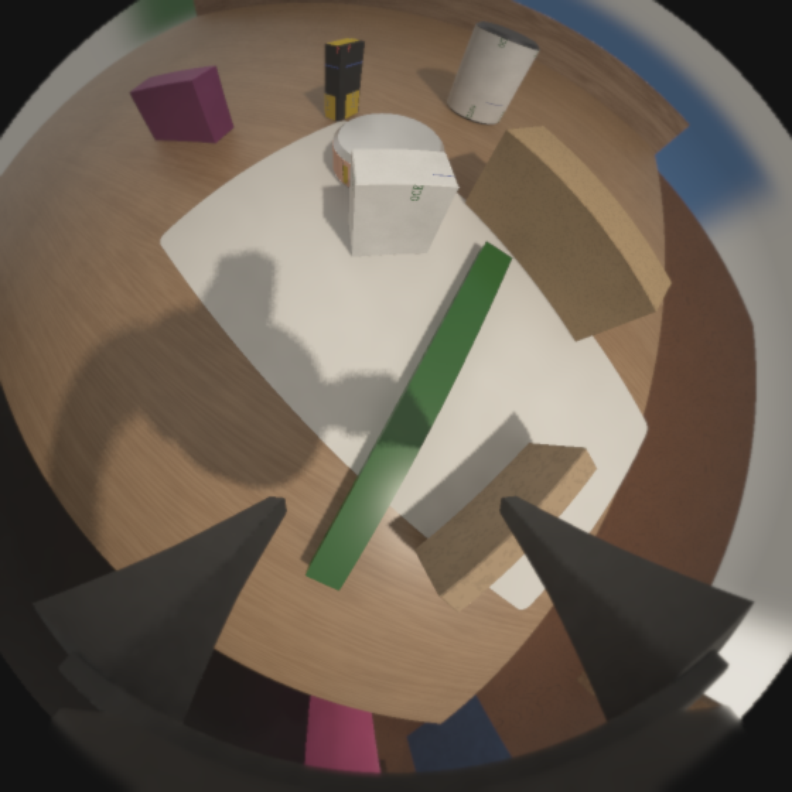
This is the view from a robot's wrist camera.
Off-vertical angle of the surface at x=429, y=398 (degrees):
90 degrees
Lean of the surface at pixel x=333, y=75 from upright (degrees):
0 degrees
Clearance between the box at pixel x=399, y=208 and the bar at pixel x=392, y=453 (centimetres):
3.1 cm
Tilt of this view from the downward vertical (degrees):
10 degrees
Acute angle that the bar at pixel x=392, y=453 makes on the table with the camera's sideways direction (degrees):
61 degrees
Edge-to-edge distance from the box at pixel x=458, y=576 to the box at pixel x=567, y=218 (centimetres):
9.2 cm
